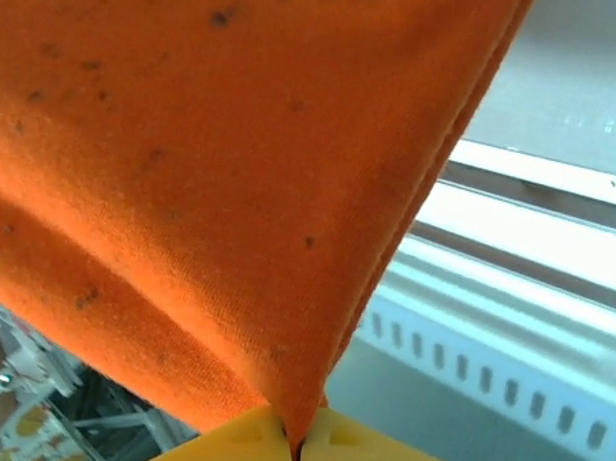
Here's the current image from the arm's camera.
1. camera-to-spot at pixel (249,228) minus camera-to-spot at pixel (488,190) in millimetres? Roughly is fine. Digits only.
-69
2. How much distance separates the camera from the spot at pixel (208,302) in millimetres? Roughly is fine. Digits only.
98
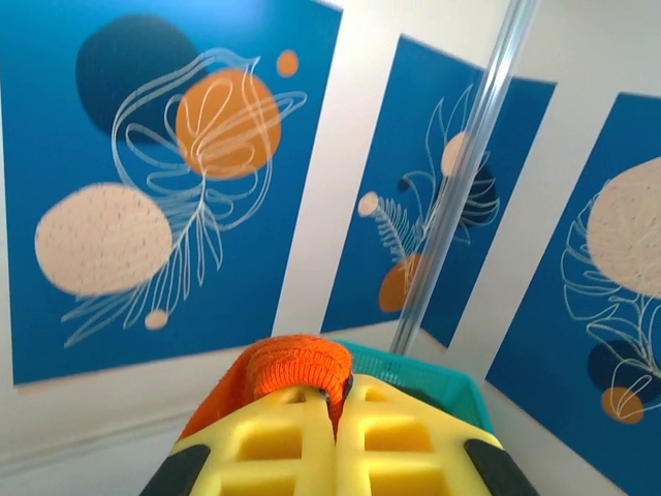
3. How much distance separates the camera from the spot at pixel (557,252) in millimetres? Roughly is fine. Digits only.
771
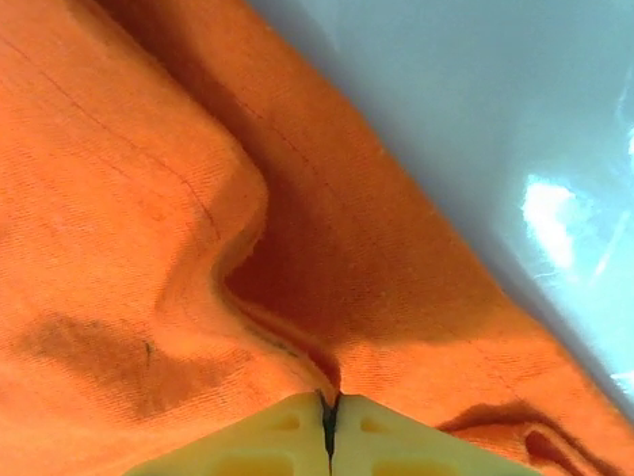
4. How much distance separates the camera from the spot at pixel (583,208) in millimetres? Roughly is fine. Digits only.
80
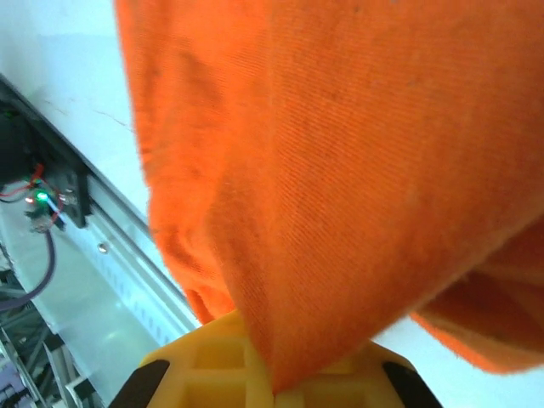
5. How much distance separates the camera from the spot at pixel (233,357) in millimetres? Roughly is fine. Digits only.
72
